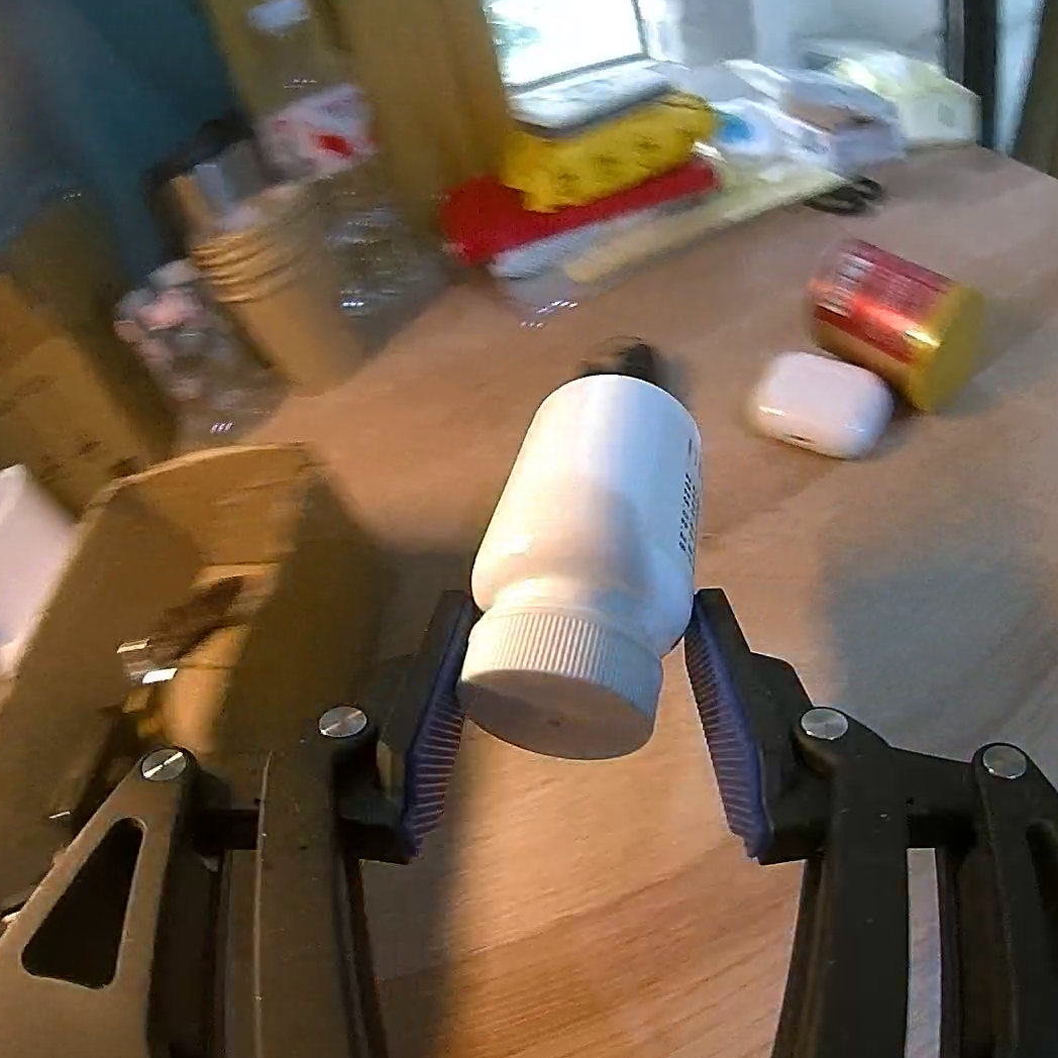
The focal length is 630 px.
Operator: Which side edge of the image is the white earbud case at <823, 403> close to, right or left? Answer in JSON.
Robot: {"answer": "right"}
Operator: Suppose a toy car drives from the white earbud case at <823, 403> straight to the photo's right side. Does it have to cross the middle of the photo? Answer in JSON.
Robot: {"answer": "no"}
